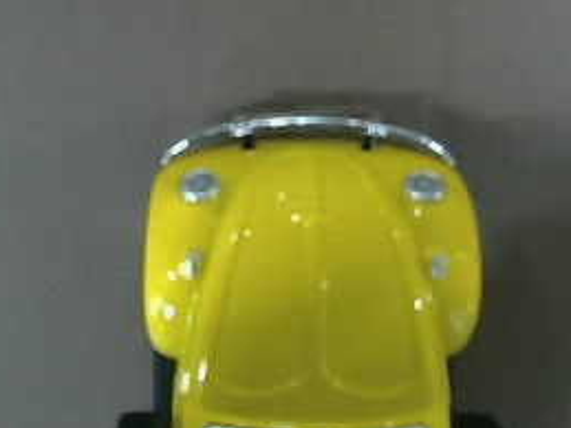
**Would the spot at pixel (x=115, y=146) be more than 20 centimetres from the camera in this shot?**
no

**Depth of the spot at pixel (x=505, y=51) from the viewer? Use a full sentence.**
The image puts the spot at pixel (x=505, y=51) at a depth of 15.5 centimetres.

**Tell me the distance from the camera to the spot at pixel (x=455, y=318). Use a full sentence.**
From the look of it, the spot at pixel (x=455, y=318) is 15.2 centimetres from the camera.

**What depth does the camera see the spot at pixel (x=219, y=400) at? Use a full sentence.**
From the viewpoint of this photo, the spot at pixel (x=219, y=400) is 14.0 centimetres away.

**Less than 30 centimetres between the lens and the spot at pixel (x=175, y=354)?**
yes

